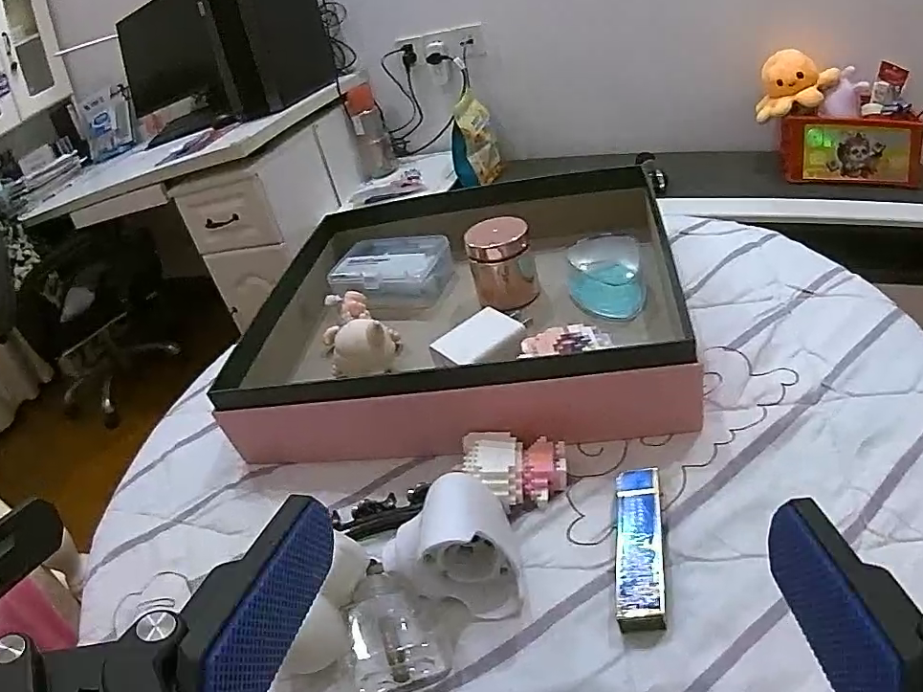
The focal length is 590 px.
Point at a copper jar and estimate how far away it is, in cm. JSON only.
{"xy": [501, 261], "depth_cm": 39.4}
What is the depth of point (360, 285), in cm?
43.9
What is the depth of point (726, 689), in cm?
19.1
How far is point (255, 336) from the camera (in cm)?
36.6
